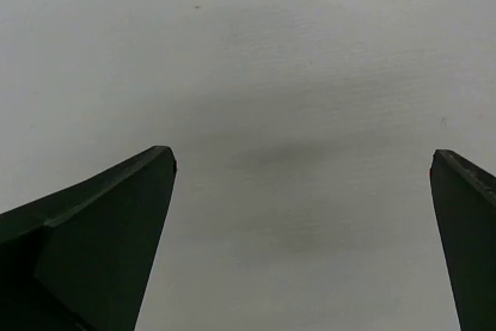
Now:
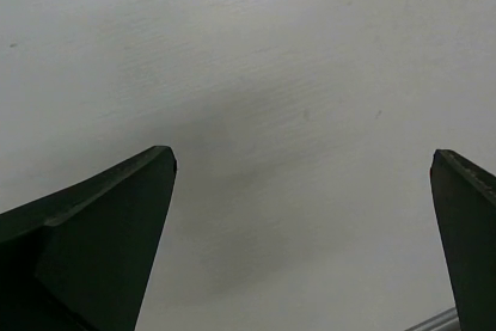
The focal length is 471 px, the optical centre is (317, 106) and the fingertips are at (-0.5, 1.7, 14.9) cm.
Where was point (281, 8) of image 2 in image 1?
[442, 13]
